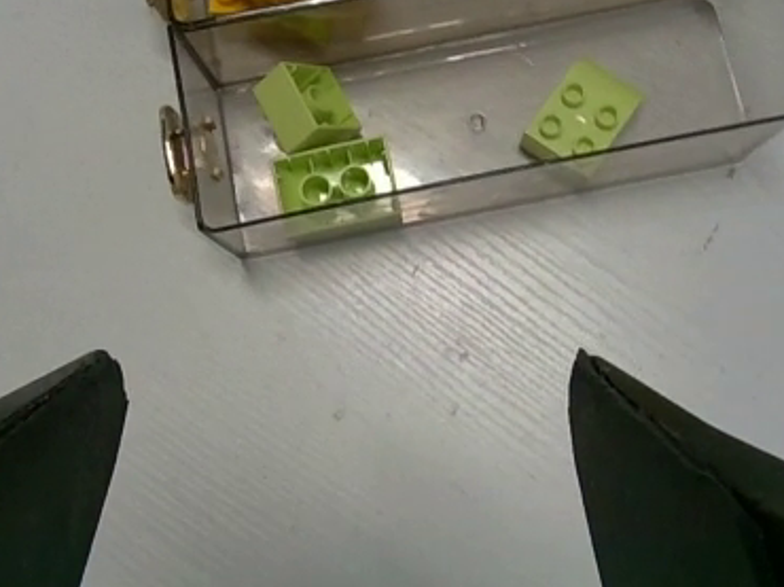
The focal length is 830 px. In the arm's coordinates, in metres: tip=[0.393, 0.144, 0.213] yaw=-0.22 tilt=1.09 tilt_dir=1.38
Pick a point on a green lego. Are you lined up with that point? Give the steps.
Green lego: at (301, 98)
Where the gripper would land if it went straight down: (387, 420)
Gap right in the image ≈ -0.034 m
Gap up in the image ≈ 0.124 m
Image right, in the arm's axes = (cos(yaw), sin(yaw)) = (cos(-0.22), sin(-0.22)) = (0.976, -0.218)
Image up, in the arm's axes = (-sin(yaw), cos(yaw)) = (0.218, 0.976)
Move = gap right * image right + gap up * image up = -0.034 * (0.976, -0.218) + 0.124 * (0.218, 0.976) = (-0.006, 0.128) m
Target = tip + move = (0.393, 0.144) + (-0.006, 0.128) = (0.387, 0.272) m
Distance to move = sqrt((-0.006)^2 + 0.128^2) = 0.128 m
Lined up (within 0.02 m)? 0.128 >= 0.02, so no
